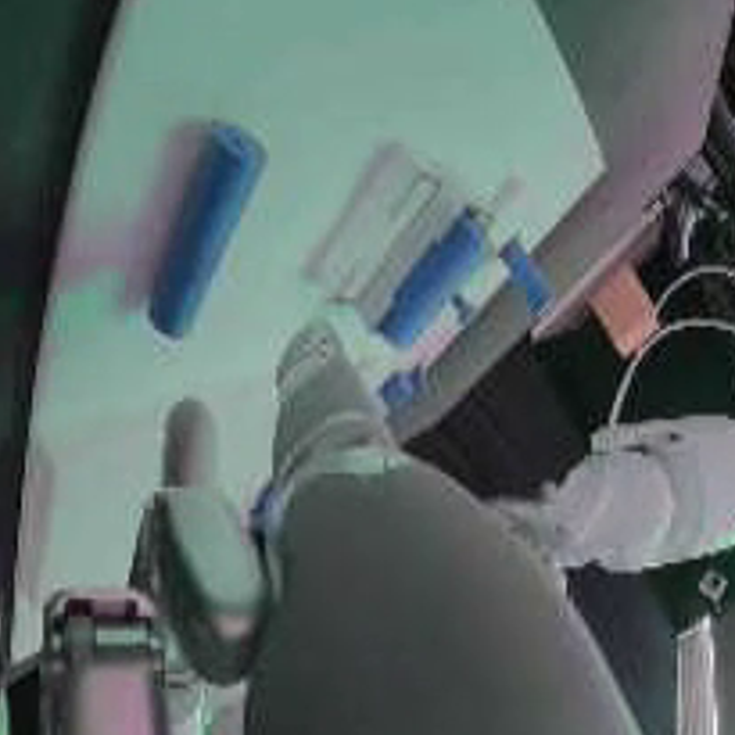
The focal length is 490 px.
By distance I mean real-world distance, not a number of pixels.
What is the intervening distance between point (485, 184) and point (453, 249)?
64 millimetres

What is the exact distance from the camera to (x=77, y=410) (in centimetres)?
14.5

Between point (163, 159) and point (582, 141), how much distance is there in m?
0.29

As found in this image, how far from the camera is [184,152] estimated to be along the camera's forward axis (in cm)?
11.5

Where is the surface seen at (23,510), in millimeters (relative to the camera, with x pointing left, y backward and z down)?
(136, -156, 39)

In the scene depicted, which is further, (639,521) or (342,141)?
(639,521)

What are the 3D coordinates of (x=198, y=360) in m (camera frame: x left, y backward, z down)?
(0.065, -0.183, -0.004)

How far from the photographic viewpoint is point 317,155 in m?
0.15

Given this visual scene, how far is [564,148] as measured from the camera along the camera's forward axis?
0.30m

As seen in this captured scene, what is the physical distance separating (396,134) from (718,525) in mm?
459

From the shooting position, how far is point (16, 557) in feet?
0.56

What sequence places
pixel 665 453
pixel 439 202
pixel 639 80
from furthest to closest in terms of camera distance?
pixel 665 453 → pixel 639 80 → pixel 439 202

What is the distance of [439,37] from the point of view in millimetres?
153

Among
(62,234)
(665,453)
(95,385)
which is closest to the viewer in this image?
(62,234)

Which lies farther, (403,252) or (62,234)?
(403,252)

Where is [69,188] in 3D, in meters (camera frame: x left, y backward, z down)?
(0.066, -0.099, -0.038)

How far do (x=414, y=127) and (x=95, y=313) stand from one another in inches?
4.84

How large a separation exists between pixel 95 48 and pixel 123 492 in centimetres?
16.6

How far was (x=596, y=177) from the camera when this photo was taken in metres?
0.40

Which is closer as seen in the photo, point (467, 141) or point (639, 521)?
point (467, 141)

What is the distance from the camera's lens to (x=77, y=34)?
3.15 inches

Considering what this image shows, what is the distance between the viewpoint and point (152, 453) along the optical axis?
20.1 cm

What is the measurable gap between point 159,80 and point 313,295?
0.12m
